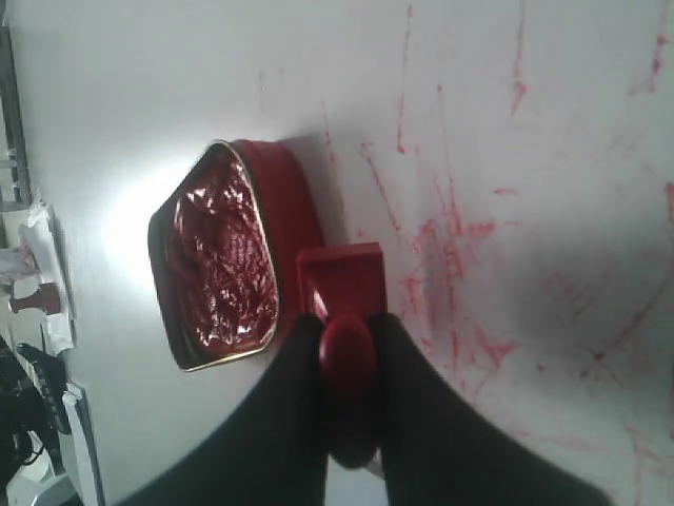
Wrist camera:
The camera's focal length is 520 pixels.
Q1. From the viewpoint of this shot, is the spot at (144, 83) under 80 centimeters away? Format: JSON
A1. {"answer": true}

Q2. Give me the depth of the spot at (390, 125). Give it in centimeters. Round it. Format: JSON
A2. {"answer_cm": 16}

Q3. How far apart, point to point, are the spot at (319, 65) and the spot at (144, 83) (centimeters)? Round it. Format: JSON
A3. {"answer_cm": 18}

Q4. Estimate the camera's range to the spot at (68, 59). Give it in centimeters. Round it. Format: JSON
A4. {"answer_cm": 48}

